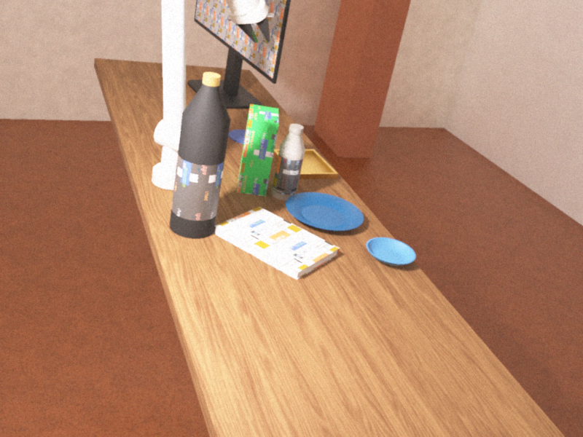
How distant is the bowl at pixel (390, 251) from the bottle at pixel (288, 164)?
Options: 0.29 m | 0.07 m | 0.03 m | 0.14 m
0.29 m
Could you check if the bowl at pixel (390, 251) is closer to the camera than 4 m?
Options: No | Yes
Yes
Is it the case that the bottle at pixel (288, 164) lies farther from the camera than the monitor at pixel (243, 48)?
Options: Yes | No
No
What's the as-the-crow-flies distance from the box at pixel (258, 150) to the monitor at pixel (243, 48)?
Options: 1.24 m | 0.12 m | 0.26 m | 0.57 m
0.57 m
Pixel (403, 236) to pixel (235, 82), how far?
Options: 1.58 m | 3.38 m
1.58 m
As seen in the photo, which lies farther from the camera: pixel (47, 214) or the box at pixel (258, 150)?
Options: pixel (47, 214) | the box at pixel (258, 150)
pixel (47, 214)
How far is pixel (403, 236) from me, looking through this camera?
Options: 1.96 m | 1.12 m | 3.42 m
3.42 m
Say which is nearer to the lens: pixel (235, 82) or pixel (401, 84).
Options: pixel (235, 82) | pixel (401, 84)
pixel (235, 82)
